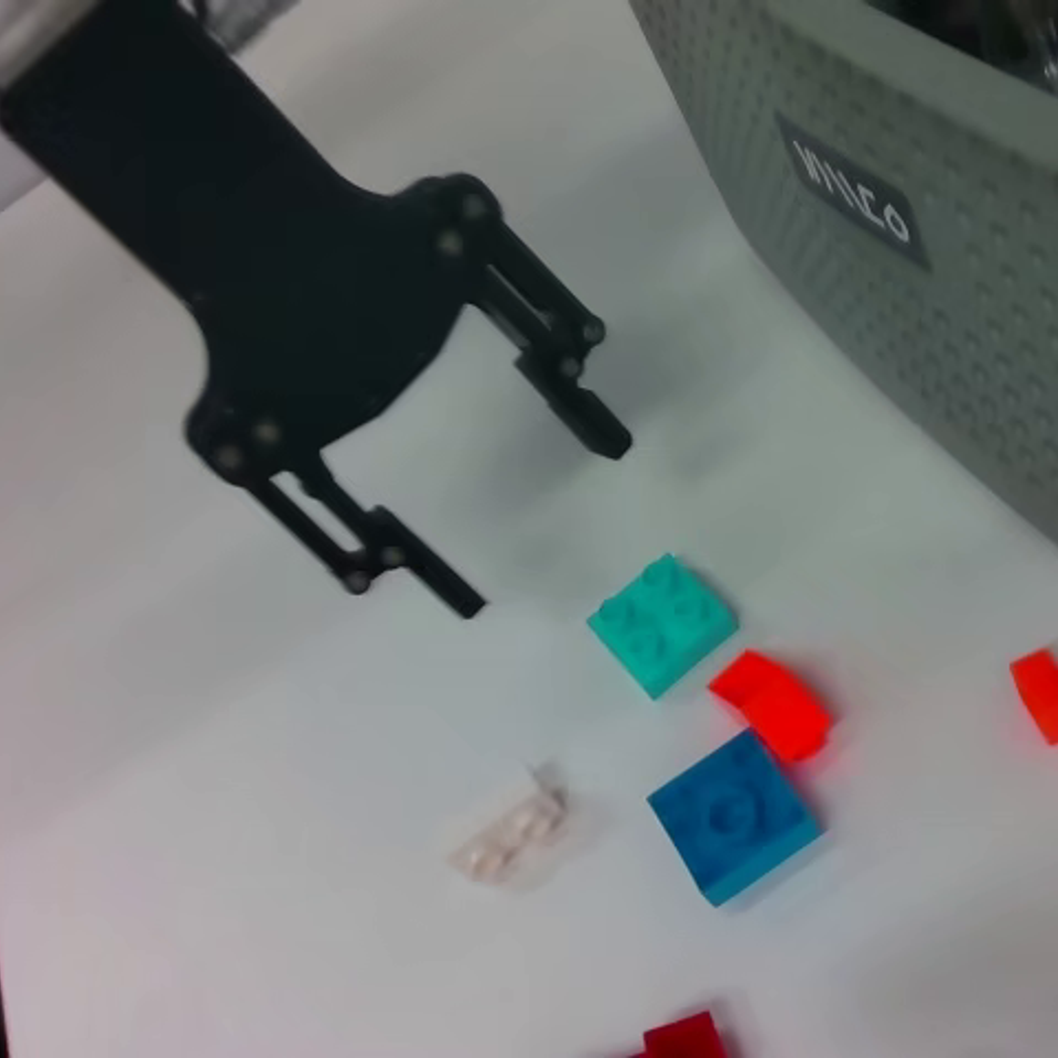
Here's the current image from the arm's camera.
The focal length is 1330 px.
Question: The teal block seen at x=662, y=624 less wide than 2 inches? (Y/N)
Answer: Y.

